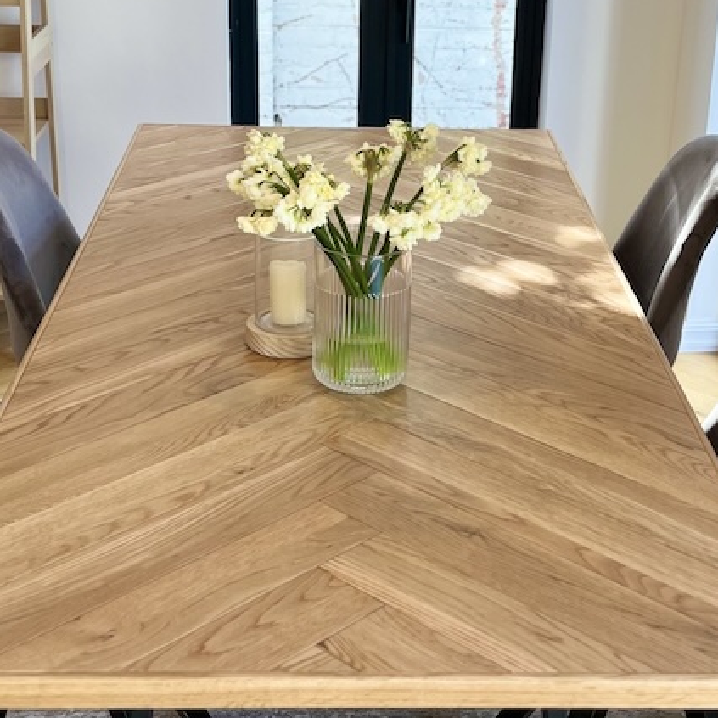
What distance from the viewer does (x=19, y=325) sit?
2897 millimetres

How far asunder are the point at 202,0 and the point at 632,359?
2647 millimetres

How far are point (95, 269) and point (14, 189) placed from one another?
1.20 ft

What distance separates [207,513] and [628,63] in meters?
3.17

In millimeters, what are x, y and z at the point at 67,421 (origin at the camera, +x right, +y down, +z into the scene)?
(-405, 87, 2080)

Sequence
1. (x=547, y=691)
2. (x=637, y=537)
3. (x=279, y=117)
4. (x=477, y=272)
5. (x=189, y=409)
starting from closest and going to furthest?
(x=547, y=691) → (x=637, y=537) → (x=189, y=409) → (x=477, y=272) → (x=279, y=117)

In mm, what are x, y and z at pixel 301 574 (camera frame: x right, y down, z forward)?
(-65, 244, 1692)

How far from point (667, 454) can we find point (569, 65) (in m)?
2.92

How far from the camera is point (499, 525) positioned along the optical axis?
5.95ft

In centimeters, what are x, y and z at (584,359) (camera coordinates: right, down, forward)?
(35, 0, 235)

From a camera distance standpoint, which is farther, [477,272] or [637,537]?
[477,272]

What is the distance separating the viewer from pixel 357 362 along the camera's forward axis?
2.19m

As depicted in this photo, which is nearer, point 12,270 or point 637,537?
point 637,537

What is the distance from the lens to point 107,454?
1.98m

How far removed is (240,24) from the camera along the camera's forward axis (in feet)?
15.7

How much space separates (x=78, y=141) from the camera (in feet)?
15.4

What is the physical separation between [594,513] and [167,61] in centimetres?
314

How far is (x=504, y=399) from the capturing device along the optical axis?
2188 millimetres

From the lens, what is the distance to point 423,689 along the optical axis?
1.51 m

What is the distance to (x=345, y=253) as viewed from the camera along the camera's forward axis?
7.02 feet

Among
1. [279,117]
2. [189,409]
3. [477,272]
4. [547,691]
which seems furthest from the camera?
[279,117]

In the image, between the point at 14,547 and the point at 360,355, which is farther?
the point at 360,355

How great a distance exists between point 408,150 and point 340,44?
2613 millimetres
